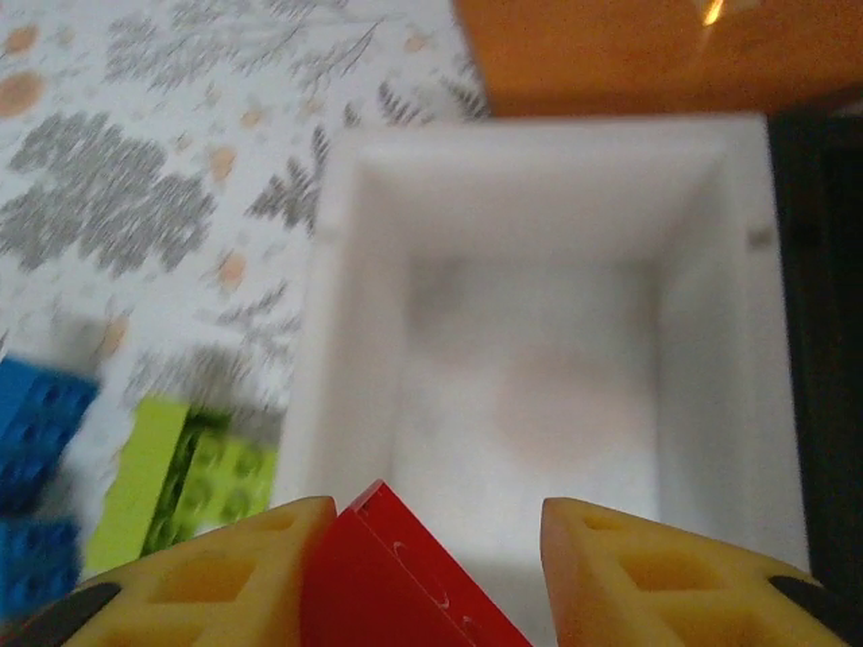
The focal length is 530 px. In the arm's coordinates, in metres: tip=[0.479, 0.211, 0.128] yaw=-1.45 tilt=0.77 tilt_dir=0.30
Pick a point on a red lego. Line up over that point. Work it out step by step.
Red lego: pixel (382, 585)
Where the gripper would land: (442, 523)
Offset right in the image ≈ -0.006 m
Offset up in the image ≈ -0.007 m
Image right, in the arm's axes = (cos(yaw), sin(yaw)) = (cos(-1.45), sin(-1.45)) = (0.121, -0.993)
Image up, in the arm's axes = (-sin(yaw), cos(yaw)) = (0.993, 0.121)
Move = offset right × image right + offset up × image up = -0.006 × (0.121, -0.993) + (-0.007) × (0.993, 0.121) = (-0.008, 0.005) m
New position = tip + move = (0.479, 0.211) + (-0.008, 0.005) = (0.471, 0.216) m
Distance to move = √((-0.008)² + 0.005²) = 0.009 m
Lined up before the move (within 0.02 m)? 0.009 < 0.02, so yes
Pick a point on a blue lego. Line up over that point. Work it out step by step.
Blue lego: pixel (41, 562)
Where the gripper would land: (442, 523)
Offset right in the image ≈ -0.166 m
Offset up in the image ≈ -0.018 m
Image right, in the arm's axes = (cos(yaw), sin(yaw)) = (cos(-1.45), sin(-1.45)) = (0.121, -0.993)
Image up, in the arm's axes = (-sin(yaw), cos(yaw)) = (0.993, 0.121)
Move = offset right × image right + offset up × image up = -0.166 × (0.121, -0.993) + (-0.018) × (0.993, 0.121) = (-0.038, 0.163) m
New position = tip + move = (0.479, 0.211) + (-0.038, 0.163) = (0.441, 0.374) m
Distance to move = √((-0.038)² + 0.163²) = 0.167 m
Lined up before the move (within 0.02 m)? 0.167 ≥ 0.02, so no
